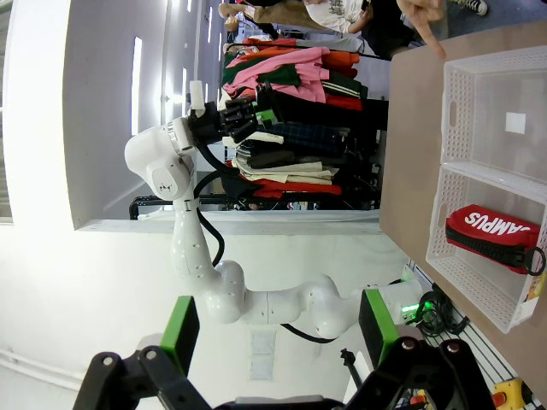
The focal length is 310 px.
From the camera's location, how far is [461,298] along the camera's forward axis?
57.0 cm

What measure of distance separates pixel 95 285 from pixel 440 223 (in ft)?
7.303

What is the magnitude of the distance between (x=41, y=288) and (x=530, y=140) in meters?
2.894

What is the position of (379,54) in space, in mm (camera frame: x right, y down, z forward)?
(697, -1022, 1793)

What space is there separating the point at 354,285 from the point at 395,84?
5.199ft

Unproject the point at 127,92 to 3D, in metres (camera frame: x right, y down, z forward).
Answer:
(-1.471, -1.167, 2.724)

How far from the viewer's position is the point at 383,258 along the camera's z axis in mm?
2124

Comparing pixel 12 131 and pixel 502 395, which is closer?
pixel 502 395

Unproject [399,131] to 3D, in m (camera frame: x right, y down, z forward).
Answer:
(0.384, -0.237, 0.881)

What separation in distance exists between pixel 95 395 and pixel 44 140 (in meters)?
2.276

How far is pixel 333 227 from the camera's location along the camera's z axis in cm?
215.2

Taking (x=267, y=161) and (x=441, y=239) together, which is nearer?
(x=441, y=239)

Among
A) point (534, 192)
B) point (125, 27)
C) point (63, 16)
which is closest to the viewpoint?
point (534, 192)

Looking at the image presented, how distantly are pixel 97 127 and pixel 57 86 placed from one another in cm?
61.8

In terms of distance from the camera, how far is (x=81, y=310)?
6.601ft

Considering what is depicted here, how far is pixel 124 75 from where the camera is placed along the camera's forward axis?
2590 millimetres

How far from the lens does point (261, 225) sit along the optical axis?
212.8 cm

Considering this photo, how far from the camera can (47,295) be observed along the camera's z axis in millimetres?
1969

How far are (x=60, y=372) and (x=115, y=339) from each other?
0.966 meters

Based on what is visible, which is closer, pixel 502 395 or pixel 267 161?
pixel 502 395

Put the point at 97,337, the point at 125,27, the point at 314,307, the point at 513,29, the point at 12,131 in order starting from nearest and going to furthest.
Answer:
1. the point at 513,29
2. the point at 314,307
3. the point at 12,131
4. the point at 97,337
5. the point at 125,27

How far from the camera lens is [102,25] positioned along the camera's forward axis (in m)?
1.971

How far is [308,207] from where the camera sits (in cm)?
263.6
